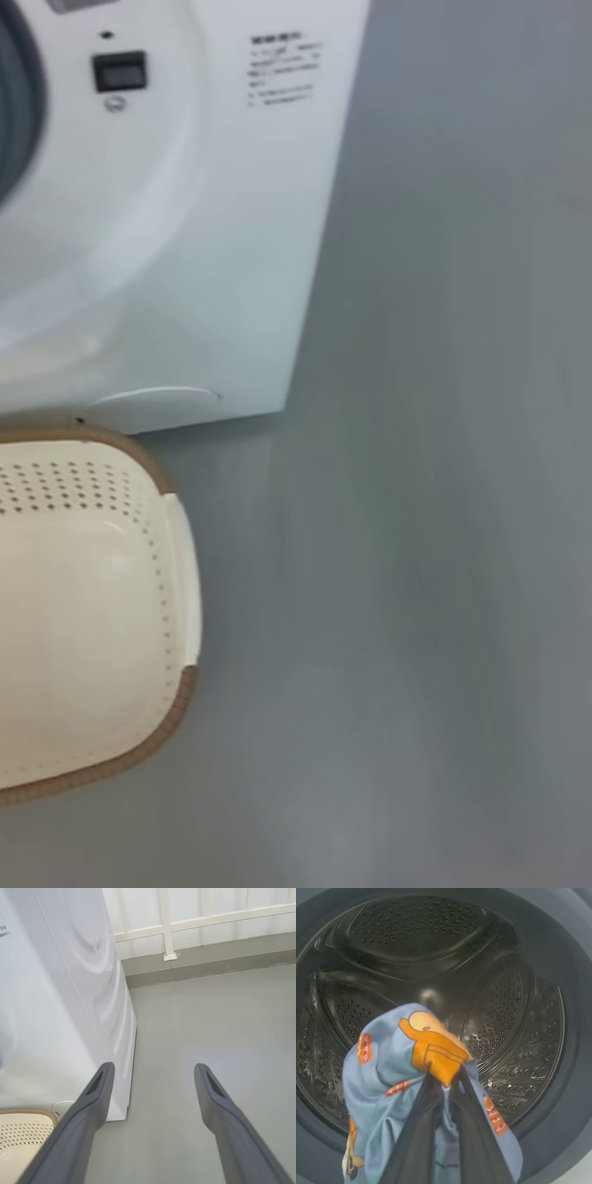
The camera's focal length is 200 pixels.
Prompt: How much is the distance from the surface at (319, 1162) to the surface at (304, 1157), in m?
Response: roughly 0.015 metres

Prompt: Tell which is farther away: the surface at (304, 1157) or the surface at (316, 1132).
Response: the surface at (316, 1132)

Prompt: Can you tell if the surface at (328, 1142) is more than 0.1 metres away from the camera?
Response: yes

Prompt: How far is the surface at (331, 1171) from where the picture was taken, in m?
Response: roughly 0.207 metres

